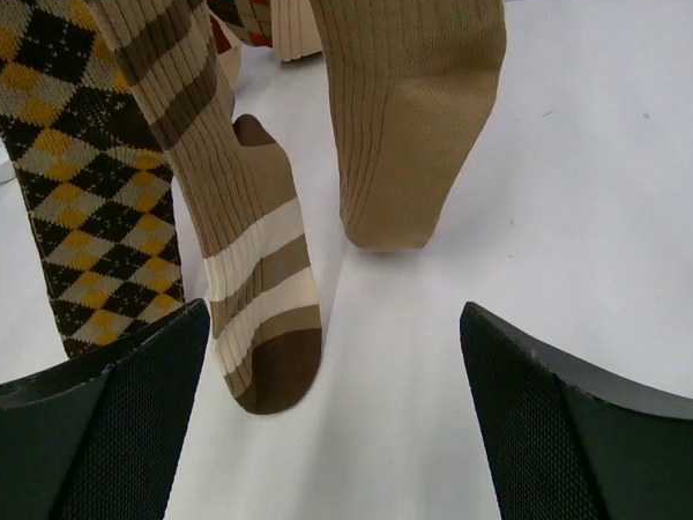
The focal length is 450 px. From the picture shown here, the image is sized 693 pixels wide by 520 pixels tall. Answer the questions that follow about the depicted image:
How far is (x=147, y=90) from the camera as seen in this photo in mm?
148

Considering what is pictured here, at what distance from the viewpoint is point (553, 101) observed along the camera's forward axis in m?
0.370

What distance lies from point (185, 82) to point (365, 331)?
0.567ft

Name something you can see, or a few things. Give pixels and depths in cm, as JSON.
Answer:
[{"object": "plain tan sock", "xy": [415, 123], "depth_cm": 19.5}, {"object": "striped sock", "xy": [253, 273], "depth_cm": 23.0}]

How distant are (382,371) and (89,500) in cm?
19.3

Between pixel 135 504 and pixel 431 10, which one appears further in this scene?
pixel 431 10

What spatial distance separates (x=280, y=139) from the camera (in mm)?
412

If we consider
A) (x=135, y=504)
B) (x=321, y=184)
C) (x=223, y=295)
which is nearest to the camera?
(x=135, y=504)

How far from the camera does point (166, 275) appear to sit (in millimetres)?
285

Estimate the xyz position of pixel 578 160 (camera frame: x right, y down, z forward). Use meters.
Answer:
(0.167, -0.072, 0.326)

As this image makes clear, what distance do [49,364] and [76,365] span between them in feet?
0.889

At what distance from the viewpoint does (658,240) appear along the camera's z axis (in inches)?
10.78

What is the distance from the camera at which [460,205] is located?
12.71 inches

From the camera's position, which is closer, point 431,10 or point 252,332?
point 431,10

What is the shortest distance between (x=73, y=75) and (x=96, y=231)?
0.083m

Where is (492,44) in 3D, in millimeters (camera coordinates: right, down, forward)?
(57, -84, 177)

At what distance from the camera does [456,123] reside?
19.5cm

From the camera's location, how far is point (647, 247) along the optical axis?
273 millimetres
